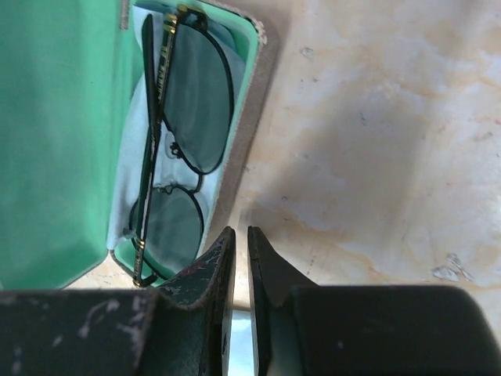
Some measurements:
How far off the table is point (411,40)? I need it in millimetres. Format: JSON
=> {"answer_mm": 0}
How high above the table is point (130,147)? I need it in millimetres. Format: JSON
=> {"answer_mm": 18}
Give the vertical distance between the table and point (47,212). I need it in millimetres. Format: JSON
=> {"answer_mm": 53}
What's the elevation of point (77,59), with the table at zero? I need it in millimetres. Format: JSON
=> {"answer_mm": 34}
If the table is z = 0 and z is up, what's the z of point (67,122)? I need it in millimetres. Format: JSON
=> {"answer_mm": 39}
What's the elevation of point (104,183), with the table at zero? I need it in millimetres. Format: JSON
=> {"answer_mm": 23}
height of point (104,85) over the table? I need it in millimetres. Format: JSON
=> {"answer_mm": 22}
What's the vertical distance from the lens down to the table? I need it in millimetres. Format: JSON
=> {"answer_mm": 115}
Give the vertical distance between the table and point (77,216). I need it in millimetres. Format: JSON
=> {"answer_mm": 39}
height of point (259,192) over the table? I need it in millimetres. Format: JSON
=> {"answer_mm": 0}
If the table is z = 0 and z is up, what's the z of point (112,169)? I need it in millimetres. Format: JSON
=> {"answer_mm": 19}
